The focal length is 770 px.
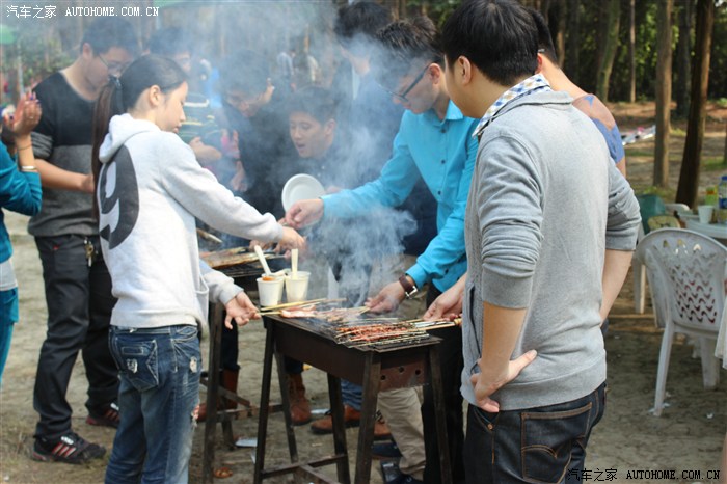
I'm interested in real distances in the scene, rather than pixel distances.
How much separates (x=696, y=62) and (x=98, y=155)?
23.3 ft

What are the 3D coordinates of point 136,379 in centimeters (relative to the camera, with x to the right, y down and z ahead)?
(-88, 53, 298)

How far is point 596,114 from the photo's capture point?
278 centimetres

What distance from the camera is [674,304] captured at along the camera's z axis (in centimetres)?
492

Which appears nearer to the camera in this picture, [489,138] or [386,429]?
[489,138]

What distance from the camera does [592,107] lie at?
280cm

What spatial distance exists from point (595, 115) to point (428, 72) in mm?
819

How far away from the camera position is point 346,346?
295 cm

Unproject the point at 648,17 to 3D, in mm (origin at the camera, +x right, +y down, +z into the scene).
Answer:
(10144, -8001, 27422)

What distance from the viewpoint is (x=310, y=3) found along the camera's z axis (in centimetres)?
757

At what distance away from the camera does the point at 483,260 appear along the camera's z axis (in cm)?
188

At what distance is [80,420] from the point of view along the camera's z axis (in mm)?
5047

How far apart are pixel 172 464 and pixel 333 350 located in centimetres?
78

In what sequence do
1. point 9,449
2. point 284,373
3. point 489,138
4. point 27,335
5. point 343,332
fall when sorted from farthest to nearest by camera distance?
point 27,335
point 9,449
point 284,373
point 343,332
point 489,138

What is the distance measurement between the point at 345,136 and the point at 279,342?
183cm

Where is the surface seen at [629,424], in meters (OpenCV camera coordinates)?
(1.61, 1.10, 4.66)

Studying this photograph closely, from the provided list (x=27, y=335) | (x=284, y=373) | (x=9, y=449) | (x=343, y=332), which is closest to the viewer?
(x=343, y=332)

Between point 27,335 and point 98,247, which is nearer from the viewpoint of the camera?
point 98,247

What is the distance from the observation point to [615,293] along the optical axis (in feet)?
7.80

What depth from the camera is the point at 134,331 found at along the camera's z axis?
9.70 ft

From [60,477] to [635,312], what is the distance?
495cm

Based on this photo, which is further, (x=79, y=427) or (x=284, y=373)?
(x=79, y=427)

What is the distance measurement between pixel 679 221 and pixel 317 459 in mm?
4241
